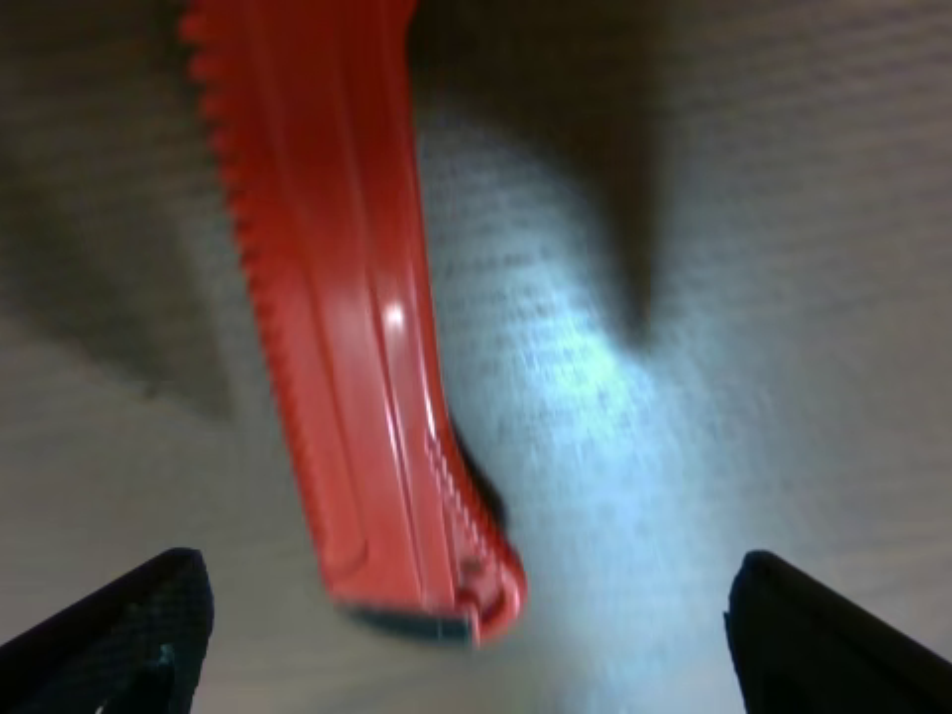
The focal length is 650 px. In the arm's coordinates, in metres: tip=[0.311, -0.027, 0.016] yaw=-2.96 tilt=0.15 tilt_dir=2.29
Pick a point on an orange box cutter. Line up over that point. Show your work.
Orange box cutter: at (298, 62)
Spot straight below the gripper: (452, 506)
Error right in the image ~ -0.017 m
Error up in the image ~ 0.068 m
Image right, in the arm's axes = (cos(yaw), sin(yaw)) = (cos(-2.96), sin(-2.96)) = (-0.984, -0.181)
Image up, in the arm's axes = (-sin(yaw), cos(yaw)) = (0.181, -0.984)
Move = error right * image right + error up * image up = -0.017 * (-0.984, -0.181) + 0.068 * (0.181, -0.984) = (0.029, -0.064) m
Goal = tip + move = (0.311, -0.027) + (0.029, -0.064) = (0.340, -0.091) m
Distance to move = sqrt(0.029**2 + (-0.064)**2) = 0.070 m
Lined up before the move (within 0.02 m)? 0.070 >= 0.02, so no
